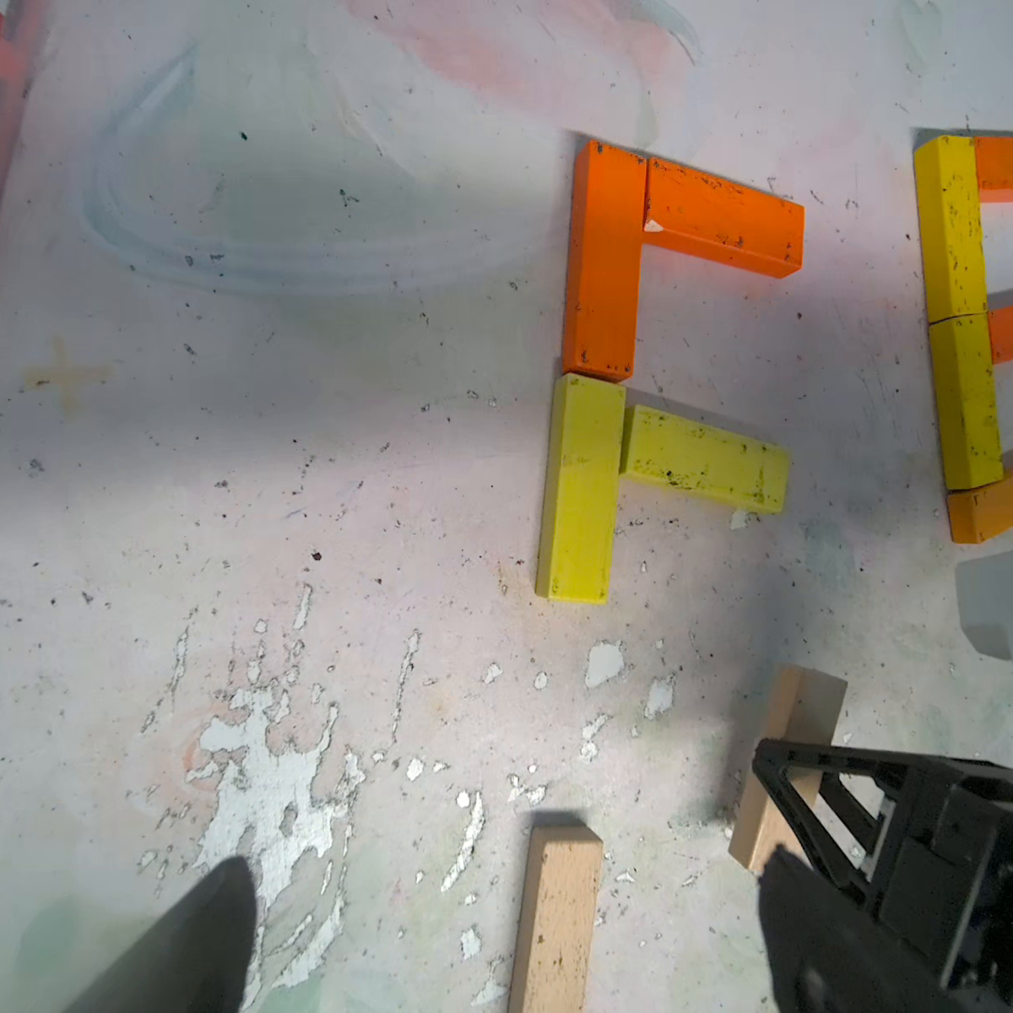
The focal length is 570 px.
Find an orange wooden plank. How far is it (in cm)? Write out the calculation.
Position in the image: (611, 174)
Endpoints: (596, 377), (613, 147)
Span in pixels = √((613 - 596)² + (377 - 147)²) = 231 px
Real span ≈ 9.3 cm
Distance = focal length × real span / span in pixels = 570 × 9.3 / 231 = 22.9 cm
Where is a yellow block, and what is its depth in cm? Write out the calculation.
Position in the image: (588, 403)
Endpoints: (546, 485), (617, 492)
Span in pixels = √((617 - 546)² + (492 - 485)²) = 71 px
Real span ≈ 3.2 cm
Distance = focal length × real span / span in pixels = 570 × 3.2 / 71 = 25.7 cm
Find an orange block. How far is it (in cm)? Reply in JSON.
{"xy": [712, 219], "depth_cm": 26.0}
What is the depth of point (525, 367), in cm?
24.5
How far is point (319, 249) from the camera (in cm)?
21.5
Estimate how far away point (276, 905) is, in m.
0.22
